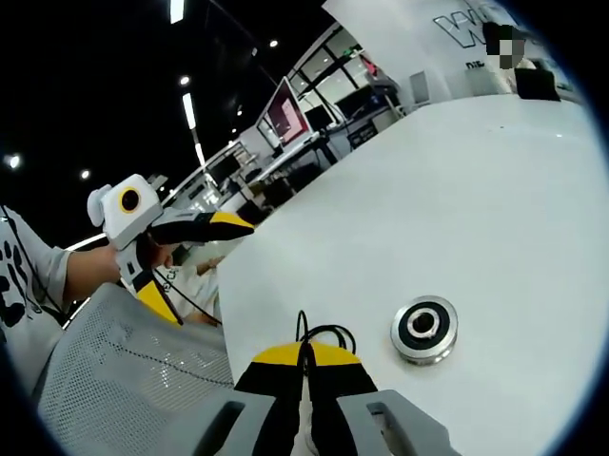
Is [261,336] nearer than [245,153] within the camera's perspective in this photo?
Yes

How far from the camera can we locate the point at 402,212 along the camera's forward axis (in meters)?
0.22

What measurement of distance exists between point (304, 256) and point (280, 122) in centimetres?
68.5

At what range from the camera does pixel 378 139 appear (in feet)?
1.94

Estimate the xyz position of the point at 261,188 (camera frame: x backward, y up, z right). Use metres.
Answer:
(-3.370, 0.945, -0.784)

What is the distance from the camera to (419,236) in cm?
17.6

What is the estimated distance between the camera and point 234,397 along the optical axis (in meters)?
0.05

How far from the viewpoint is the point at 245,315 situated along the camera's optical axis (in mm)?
243

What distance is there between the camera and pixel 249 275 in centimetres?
32.9

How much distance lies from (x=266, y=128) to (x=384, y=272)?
16.585 feet

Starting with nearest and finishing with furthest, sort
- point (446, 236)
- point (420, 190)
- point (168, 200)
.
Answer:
point (446, 236) < point (420, 190) < point (168, 200)

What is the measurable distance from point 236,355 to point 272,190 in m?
3.16

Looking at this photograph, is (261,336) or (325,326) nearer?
(325,326)

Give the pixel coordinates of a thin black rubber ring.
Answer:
(326, 333)

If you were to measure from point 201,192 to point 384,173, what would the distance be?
4504 mm

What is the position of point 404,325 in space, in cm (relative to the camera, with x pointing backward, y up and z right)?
(-10.3, -4.9, 5.9)

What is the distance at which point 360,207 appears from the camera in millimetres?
292

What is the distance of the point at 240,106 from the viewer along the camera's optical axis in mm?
3170
